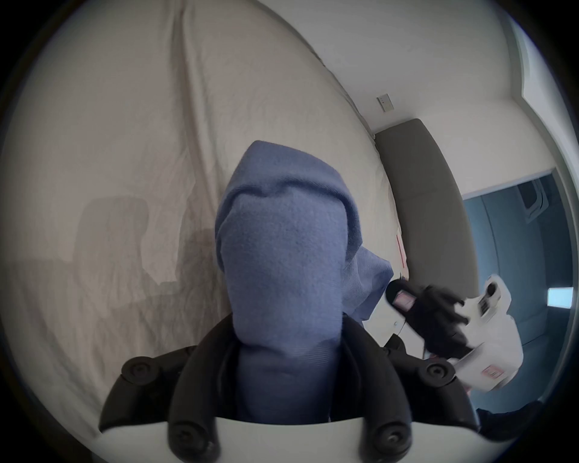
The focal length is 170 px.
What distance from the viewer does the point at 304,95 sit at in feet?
0.961

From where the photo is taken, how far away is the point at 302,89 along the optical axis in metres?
0.293

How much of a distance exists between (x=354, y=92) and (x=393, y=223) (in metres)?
1.061

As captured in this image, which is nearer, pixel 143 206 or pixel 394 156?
pixel 143 206

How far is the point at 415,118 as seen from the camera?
40.79 inches

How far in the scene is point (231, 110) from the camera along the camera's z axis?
138mm

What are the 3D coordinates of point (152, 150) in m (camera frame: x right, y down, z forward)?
(-0.091, -0.054, 0.081)

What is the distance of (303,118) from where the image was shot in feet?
0.828

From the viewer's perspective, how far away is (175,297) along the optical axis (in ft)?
0.272

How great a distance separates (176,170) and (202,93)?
92mm

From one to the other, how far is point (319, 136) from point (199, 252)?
0.287 m

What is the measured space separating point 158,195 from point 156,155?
0.096 ft

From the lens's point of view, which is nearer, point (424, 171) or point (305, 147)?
point (305, 147)

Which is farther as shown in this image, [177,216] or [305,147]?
[305,147]

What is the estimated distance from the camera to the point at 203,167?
0.360ft

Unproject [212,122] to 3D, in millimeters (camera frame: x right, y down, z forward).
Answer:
(-67, -95, 119)

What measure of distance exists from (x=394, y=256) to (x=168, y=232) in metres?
0.748

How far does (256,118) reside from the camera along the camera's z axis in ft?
0.535

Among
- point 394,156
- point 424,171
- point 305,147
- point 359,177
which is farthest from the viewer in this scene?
point 394,156

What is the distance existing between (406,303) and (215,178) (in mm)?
209

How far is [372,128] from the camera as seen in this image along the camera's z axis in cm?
130.2

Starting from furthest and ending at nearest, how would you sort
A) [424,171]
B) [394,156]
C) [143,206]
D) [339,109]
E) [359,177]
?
[394,156], [424,171], [339,109], [359,177], [143,206]

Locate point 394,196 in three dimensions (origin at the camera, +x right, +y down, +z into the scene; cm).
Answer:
(76.0, -26.3, 108.1)
